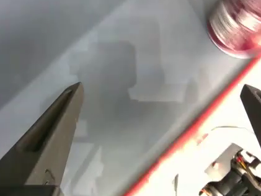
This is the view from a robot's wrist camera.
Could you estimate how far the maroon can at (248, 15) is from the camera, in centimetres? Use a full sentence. The camera is separated from the maroon can at (248, 15) by 15.1 cm.
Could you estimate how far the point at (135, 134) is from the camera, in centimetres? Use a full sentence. The camera is separated from the point at (135, 134) by 19.5 cm.
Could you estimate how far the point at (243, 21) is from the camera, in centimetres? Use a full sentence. The camera is separated from the point at (243, 21) by 15.8 cm.
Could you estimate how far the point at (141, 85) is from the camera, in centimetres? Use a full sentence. The camera is separated from the point at (141, 85) by 20.4 cm.
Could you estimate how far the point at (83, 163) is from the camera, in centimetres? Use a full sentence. The camera is separated from the point at (83, 163) by 19.5 cm.
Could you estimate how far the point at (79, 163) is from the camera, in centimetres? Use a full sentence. The camera is separated from the point at (79, 163) by 19.5 cm.
